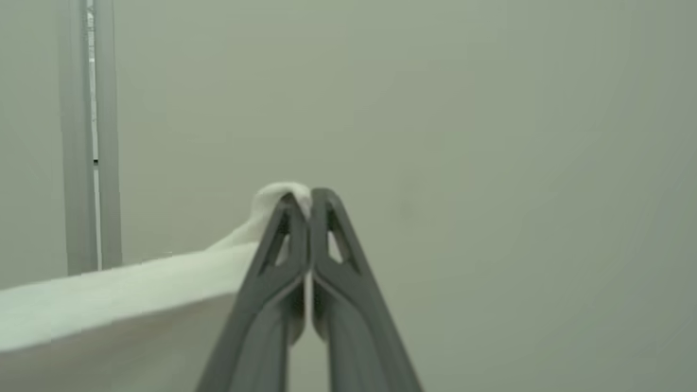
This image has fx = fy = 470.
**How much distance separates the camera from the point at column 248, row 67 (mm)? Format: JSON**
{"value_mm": 613}

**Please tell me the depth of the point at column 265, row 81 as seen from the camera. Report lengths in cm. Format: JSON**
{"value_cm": 61.6}

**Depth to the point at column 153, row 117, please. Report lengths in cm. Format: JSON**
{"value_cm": 61.5}

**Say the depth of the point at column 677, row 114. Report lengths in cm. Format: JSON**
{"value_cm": 64.5}

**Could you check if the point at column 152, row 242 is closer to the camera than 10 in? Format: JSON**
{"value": false}

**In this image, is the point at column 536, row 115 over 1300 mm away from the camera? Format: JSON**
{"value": false}

